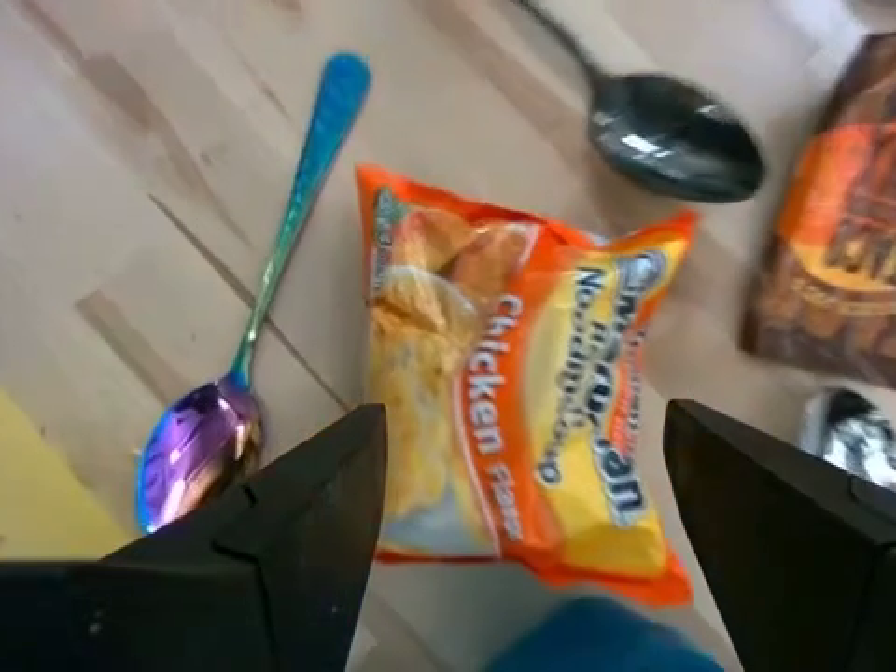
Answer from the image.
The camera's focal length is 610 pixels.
1. The black spoon @ (672,146) is not as close as the rainbow spoon @ (252,336) to which side edge of the photo, right or left?
Left
2. To swap the orange chicken-noodle packet @ (514,400) and the rainbow spoon @ (252,336), which way should someone at the camera slide the orange chicken-noodle packet @ (514,400), left or right?
Left
3. Seen from the reverse side of a transparent slide of this photo, which side of the brown packet @ (868,208) is the black spoon @ (672,146) on: right or left?
Right
4. Rotate this image 180 degrees: would the orange chicken-noodle packet @ (514,400) then appear lower than the black spoon @ (672,146)?
No
5. Compared with panning left, does panning the camera right carry less or more chance of the brown packet @ (868,208) blocking the middle of the view?
More
